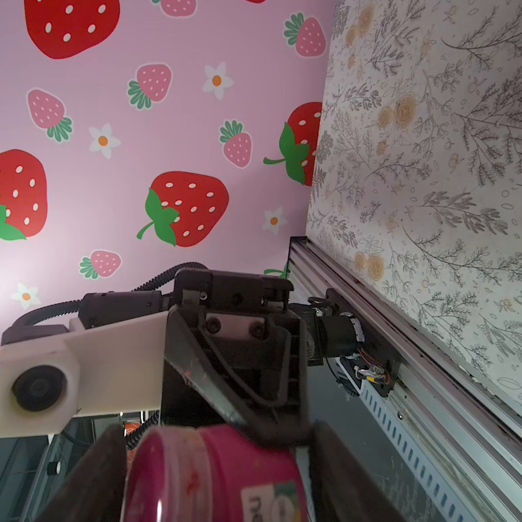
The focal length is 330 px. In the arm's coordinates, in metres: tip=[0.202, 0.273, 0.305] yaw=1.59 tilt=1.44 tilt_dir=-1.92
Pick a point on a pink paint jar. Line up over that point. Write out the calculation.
Pink paint jar: pixel (212, 493)
Going straight down, the gripper lands at: (217, 444)
Offset right in the image ≈ 0.018 m
Offset up in the image ≈ 0.001 m
Image right, in the arm's axes = (cos(yaw), sin(yaw)) = (cos(1.59), sin(1.59)) = (-0.019, 1.000)
Image up, in the arm's axes = (-sin(yaw), cos(yaw)) = (-1.000, -0.019)
Move = offset right * image right + offset up * image up = 0.018 * (-0.019, 1.000) + 0.001 * (-1.000, -0.019) = (-0.001, 0.018) m
Goal = tip + move = (0.202, 0.273) + (-0.001, 0.018) = (0.201, 0.291) m
Length of the move = sqrt((-0.001)^2 + 0.018^2) = 0.018 m
Lined up to begin with (within 0.02 m)? 0.018 < 0.02, so yes
